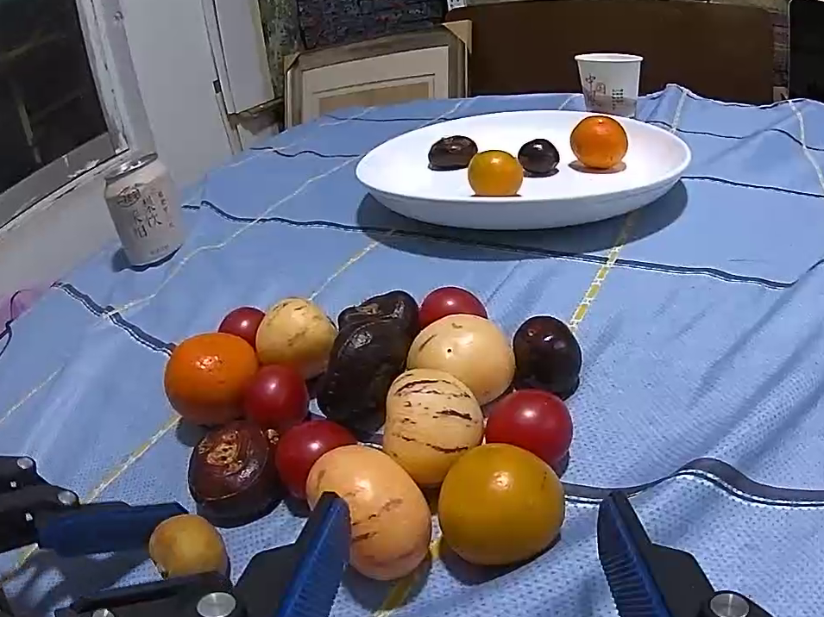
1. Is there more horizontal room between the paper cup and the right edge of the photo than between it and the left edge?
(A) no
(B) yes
A
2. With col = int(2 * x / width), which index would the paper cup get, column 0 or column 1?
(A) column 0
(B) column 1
B
